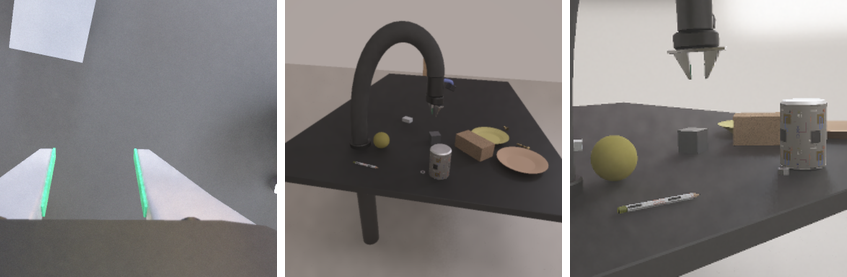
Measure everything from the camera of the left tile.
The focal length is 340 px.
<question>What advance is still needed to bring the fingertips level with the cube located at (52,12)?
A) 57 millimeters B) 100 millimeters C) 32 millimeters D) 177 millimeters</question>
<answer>B)</answer>
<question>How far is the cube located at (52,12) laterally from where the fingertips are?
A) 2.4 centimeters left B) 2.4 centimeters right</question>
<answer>A)</answer>
